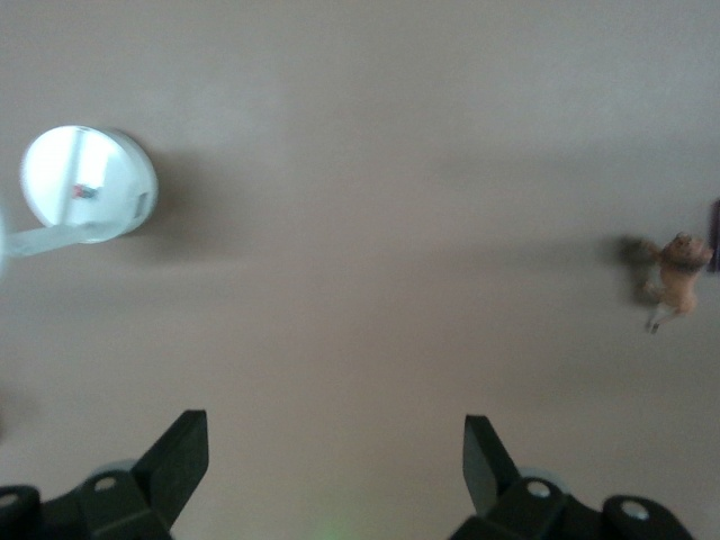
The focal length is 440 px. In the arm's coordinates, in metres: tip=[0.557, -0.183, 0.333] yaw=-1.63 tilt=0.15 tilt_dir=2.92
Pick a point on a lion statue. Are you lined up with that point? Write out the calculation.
Lion statue: at (675, 276)
Where the gripper would land: (361, 258)
Offset right in the picture ~ 0.320 m
Offset up in the picture ~ -0.011 m
Picture right, in the arm's axes = (cos(yaw), sin(yaw)) = (cos(-1.63), sin(-1.63)) = (-0.059, -0.998)
Picture up, in the arm's axes = (-sin(yaw), cos(yaw)) = (0.998, -0.059)
Move = offset right * picture right + offset up * picture up = 0.320 * (-0.059, -0.998) + (-0.011) * (0.998, -0.059) = (-0.030, -0.319) m
Goal = tip + move = (0.557, -0.183) + (-0.030, -0.319) = (0.527, -0.502) m
Length of the move = sqrt((-0.030)**2 + (-0.319)**2) = 0.320 m
Lined up (within 0.02 m)? 0.320 >= 0.02, so no
